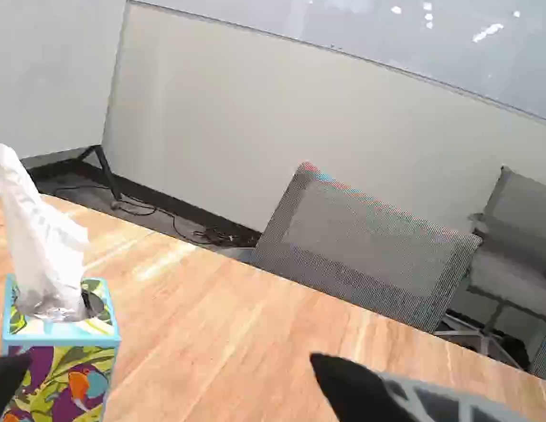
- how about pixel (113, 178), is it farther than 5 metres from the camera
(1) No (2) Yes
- 1
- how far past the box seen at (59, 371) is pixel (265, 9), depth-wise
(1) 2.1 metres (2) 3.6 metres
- 1
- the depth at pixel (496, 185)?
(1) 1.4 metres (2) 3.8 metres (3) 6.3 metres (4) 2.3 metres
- 4
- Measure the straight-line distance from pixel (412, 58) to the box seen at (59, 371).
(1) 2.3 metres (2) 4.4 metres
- 1
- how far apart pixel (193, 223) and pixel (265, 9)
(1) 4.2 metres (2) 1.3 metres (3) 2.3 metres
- 2
